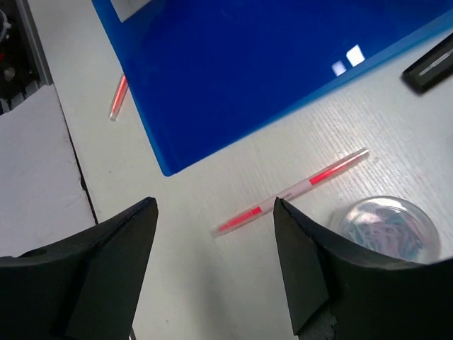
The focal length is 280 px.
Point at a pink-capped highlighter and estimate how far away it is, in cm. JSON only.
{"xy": [350, 161], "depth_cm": 23.3}
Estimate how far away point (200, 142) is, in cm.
28.3
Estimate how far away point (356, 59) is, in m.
0.241
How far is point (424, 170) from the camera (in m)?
0.214
